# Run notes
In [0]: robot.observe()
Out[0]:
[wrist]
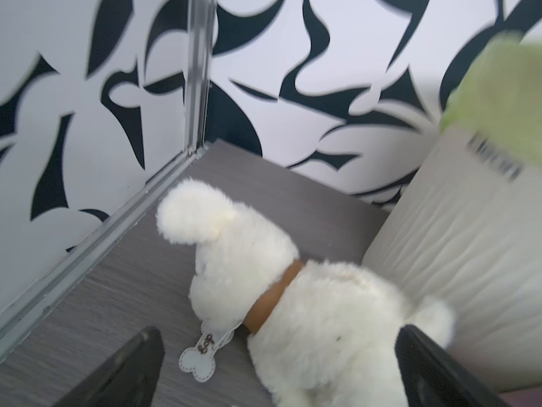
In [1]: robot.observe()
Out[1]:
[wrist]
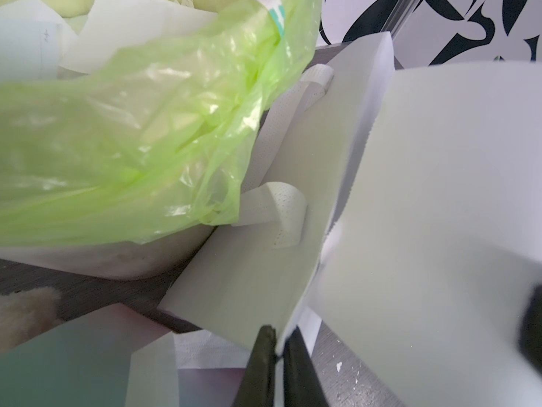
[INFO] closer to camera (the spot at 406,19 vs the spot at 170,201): spot at 170,201
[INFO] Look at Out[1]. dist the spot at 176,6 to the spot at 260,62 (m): 0.172
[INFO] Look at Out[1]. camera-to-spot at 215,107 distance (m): 0.077
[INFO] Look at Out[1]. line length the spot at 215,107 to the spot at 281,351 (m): 0.075
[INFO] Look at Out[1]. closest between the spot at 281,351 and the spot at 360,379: spot at 281,351
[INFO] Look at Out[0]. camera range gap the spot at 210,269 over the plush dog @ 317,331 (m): 0.028
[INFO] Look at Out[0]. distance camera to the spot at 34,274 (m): 0.296
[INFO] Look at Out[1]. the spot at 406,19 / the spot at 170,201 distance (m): 0.825
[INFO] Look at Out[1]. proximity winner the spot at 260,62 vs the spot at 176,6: spot at 260,62
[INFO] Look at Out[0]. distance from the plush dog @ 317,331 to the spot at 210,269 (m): 0.094
